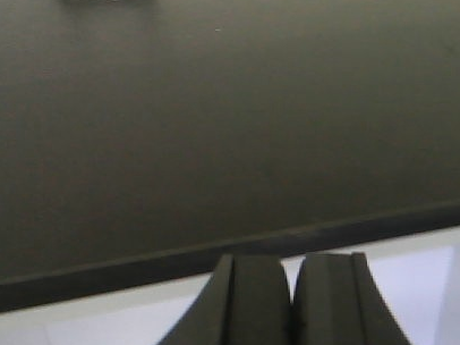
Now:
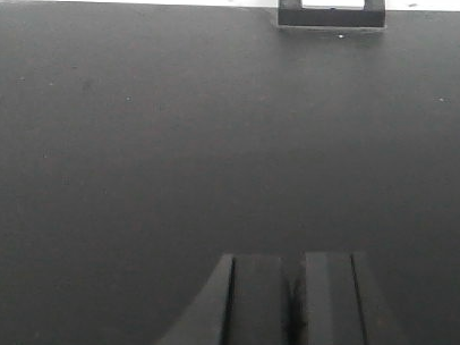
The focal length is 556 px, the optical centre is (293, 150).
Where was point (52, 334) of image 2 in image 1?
out of view
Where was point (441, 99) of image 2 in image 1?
[189, 34]
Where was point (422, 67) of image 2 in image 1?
[180, 15]
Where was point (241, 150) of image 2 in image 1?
[15, 80]
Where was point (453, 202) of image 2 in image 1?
[179, 91]
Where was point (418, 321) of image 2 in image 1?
[134, 151]
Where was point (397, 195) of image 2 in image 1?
[137, 92]
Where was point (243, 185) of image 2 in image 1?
[13, 100]
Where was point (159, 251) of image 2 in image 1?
out of view
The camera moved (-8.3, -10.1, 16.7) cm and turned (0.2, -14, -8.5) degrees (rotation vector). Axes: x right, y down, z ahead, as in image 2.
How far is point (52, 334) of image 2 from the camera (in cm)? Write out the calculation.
Same point in image 1: out of view, so can't triangulate
Depth ≈ 28.9 cm
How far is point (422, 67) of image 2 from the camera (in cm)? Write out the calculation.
Same point in image 1: (180, 15)
Lens distortion: small
Corrected for the turn = (180, 15) rotated by (-0.2, 14, 8.5) degrees = (338, 14)
Parallax in x = 338 − 422 = -84 px
Pixels from centre = 338 − 293 = 45 px
Depth = (focal length × move right − pixels from centre × move ahead) / parallax = (556 × (-8.3) − 45 × 16.7) / (-84) = (-4614.8 − 751.5) / (-84) = -5366.3 / (-84) = 63.9 cm
